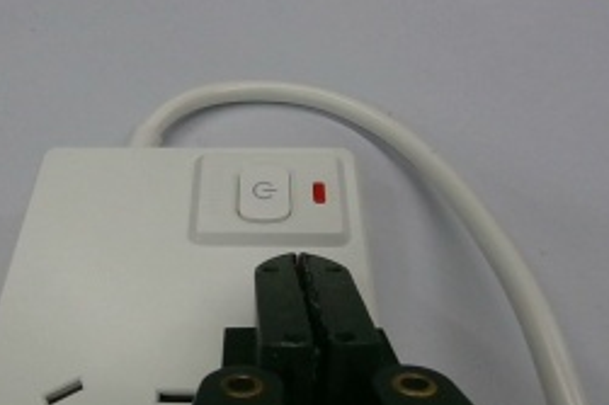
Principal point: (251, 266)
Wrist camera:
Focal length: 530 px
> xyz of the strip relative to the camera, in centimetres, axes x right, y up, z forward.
(-3.4, -0.3, 12.0)
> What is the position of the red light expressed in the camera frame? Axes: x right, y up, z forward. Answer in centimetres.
(1.7, 1.8, 13.1)
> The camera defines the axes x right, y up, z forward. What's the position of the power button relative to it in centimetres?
(0.3, 1.8, 13.0)
